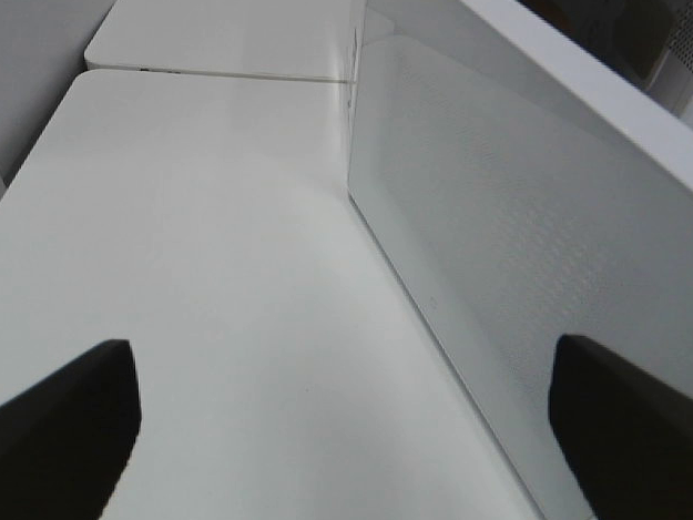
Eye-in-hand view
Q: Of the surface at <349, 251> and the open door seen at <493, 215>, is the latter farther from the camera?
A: no
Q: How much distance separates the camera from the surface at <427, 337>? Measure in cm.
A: about 43.6 cm
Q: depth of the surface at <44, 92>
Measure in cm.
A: about 61.8 cm
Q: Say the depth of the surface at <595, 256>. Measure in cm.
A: about 25.6 cm
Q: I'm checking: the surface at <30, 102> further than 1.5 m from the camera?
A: no
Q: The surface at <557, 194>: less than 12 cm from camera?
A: no
